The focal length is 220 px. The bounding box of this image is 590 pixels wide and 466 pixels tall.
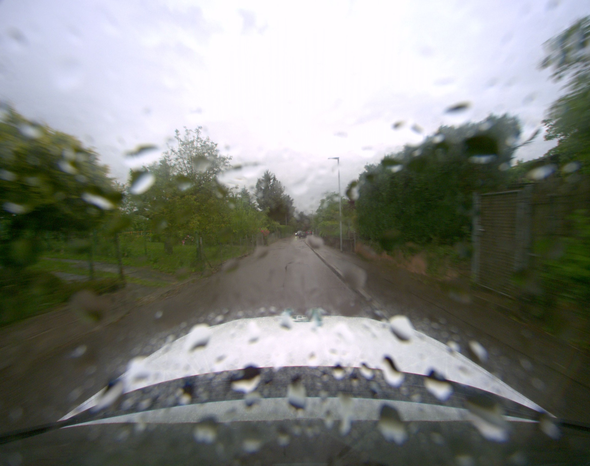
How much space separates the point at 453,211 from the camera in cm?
437

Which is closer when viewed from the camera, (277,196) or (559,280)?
(559,280)

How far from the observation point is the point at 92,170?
3260 millimetres

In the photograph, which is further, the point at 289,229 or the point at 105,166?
the point at 289,229

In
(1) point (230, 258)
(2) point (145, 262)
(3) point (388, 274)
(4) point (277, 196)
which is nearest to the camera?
(3) point (388, 274)

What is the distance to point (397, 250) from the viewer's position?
6868 mm

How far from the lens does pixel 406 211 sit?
587cm

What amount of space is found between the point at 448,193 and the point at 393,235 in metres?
2.67

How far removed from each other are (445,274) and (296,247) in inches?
652

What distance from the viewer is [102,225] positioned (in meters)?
3.58

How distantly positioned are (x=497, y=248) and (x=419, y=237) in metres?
1.94

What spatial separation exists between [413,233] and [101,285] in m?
6.81

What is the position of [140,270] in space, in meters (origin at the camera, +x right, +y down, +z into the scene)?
(-5.20, 1.25, 7.23)

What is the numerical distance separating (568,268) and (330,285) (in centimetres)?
446

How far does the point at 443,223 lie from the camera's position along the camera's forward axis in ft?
15.4

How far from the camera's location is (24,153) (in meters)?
2.43

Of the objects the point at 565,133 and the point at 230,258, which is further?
the point at 230,258

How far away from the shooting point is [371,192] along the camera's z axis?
7.42 metres

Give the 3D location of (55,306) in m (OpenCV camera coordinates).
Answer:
(-3.41, 1.03, 3.10)

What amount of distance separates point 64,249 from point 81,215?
810 cm

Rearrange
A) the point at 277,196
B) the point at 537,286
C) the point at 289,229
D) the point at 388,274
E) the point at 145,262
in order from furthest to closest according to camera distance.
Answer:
the point at 277,196 → the point at 289,229 → the point at 145,262 → the point at 388,274 → the point at 537,286

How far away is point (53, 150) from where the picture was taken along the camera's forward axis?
2.71 metres

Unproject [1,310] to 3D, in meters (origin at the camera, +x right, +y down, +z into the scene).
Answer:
(-3.63, 0.95, 2.69)
